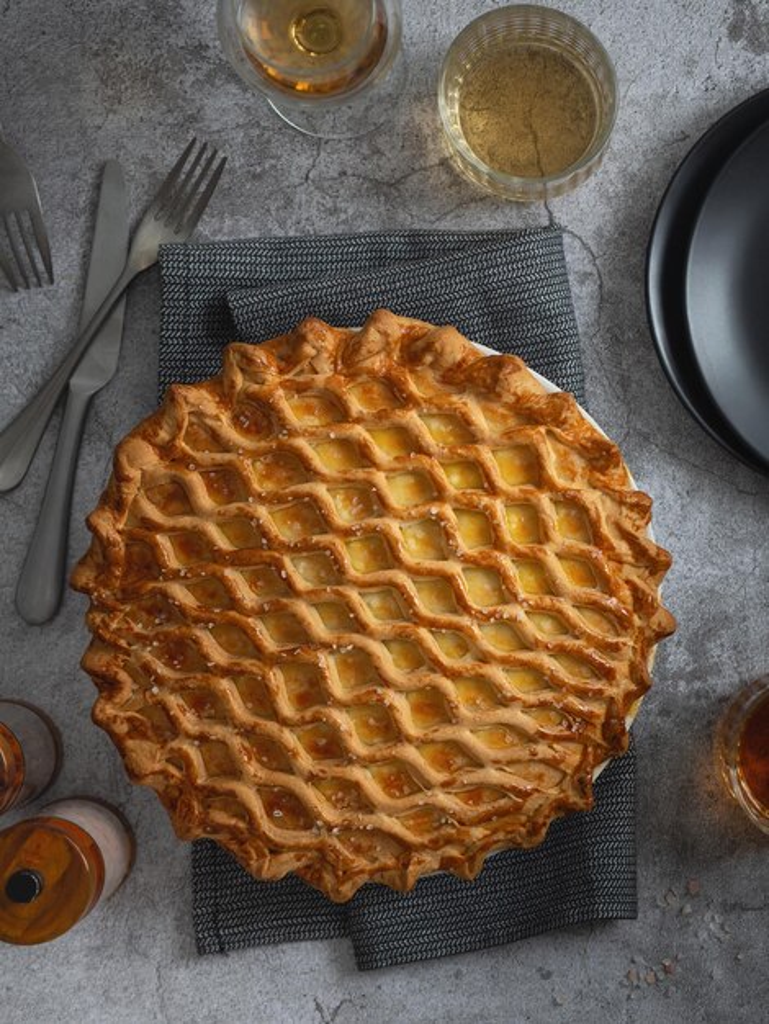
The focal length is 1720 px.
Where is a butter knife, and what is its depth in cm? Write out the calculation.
Pixel: (76, 406)
Opposite edges: (33, 622), (118, 164)
Apparent size = sqrt((118 - 33)**2 + (622 - 164)**2) = 466 px
Physical size ~ 22.8 cm
Depth = focal length * physical size / apparent size = 1720 * 22.8 / 466 = 84.2 cm
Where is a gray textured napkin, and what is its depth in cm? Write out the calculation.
Pixel: (499, 321)
Opposite edges: (362, 236), (447, 949)
Apparent size = sqrt((447 - 362)**2 + (949 - 236)**2) = 718 px
Physical size ~ 34.5 cm
Depth = focal length * physical size / apparent size = 1720 * 34.5 / 718 = 82.6 cm
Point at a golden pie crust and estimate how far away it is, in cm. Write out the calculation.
Pixel: (368, 606)
Opposite edges: (94, 640), (668, 566)
Apparent size = sqrt((668 - 94)**2 + (640 - 566)**2) = 579 px
Physical size ~ 25.1 cm
Depth = focal length * physical size / apparent size = 1720 * 25.1 / 579 = 74.6 cm
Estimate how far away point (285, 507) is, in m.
0.747
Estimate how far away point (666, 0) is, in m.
0.862
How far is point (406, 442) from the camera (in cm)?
74.9
